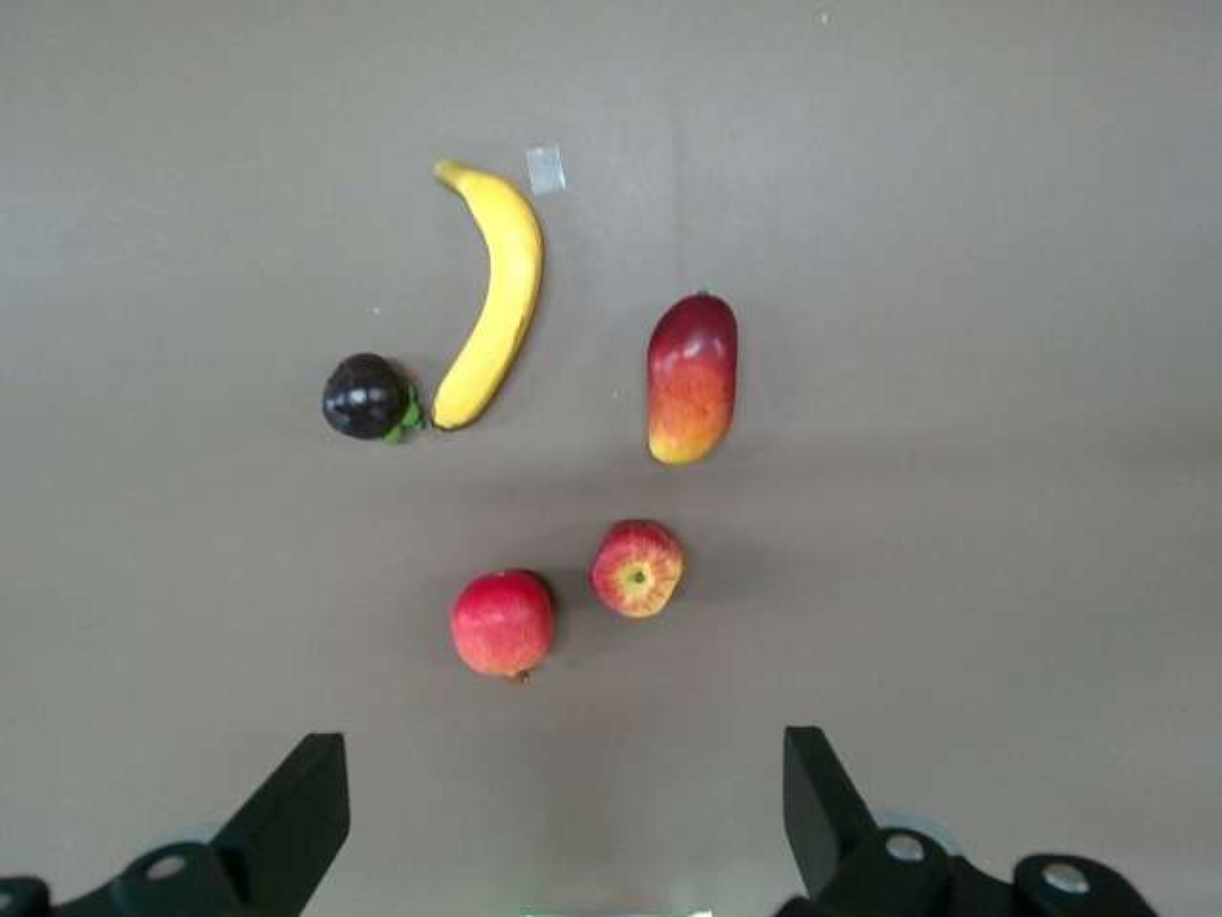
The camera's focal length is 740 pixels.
depth to the banana at pixel [503, 214] (metres) = 0.51
the elongated red fruit at pixel [694, 344] est. width (metres) = 0.06
camera range to the elongated red fruit at pixel [694, 344] (metres) = 0.50
width of the apple at pixel [638, 564] (metres) = 0.06
